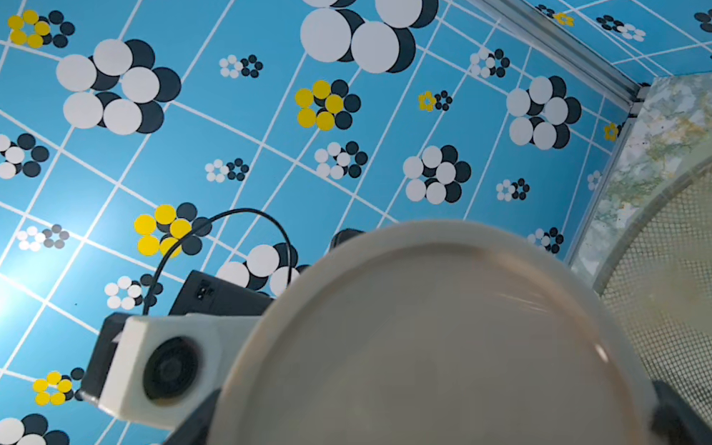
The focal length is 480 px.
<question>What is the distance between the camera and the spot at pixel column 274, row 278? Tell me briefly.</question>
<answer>I'd say 81.8 centimetres.</answer>
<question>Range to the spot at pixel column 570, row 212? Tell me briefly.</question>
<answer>About 86.0 centimetres from the camera.</answer>
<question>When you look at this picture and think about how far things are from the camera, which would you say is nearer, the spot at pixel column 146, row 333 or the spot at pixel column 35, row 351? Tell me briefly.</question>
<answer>It's the spot at pixel column 146, row 333.</answer>
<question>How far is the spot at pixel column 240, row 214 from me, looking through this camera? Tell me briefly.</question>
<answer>79.0 centimetres or so.</answer>
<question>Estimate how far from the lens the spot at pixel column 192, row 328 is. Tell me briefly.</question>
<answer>The spot at pixel column 192, row 328 sits about 20.0 centimetres away.</answer>
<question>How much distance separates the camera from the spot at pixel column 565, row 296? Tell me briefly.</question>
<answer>The depth is 8.8 centimetres.</answer>
